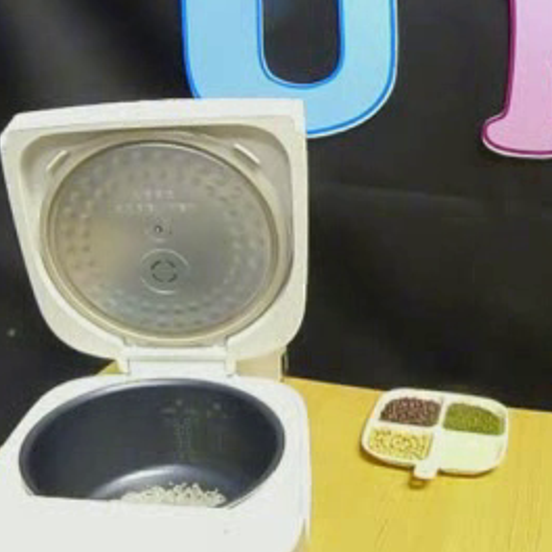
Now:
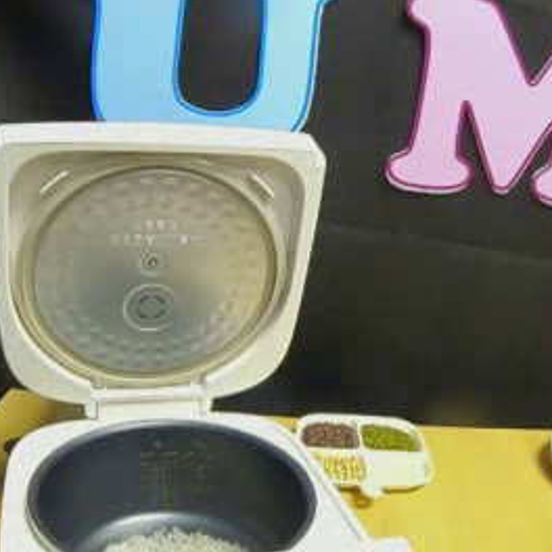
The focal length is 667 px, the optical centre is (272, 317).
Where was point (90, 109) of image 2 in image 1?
[188, 90]
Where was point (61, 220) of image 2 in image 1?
[71, 193]
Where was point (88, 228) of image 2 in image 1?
[96, 200]
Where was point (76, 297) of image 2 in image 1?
[99, 263]
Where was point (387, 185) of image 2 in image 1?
[485, 150]
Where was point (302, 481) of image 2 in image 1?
[279, 439]
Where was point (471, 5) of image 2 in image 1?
out of view
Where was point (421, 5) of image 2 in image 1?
out of view
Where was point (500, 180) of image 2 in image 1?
out of view
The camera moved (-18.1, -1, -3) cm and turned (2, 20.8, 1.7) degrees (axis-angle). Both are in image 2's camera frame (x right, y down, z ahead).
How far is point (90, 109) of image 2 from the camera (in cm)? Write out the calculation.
In image 1: (188, 90)
Lens distortion: too large to triangulate
Depth ≈ 77.0 cm
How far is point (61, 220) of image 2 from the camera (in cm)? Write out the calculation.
In image 1: (71, 193)
Lens distortion: too large to triangulate
Depth ≈ 44.1 cm
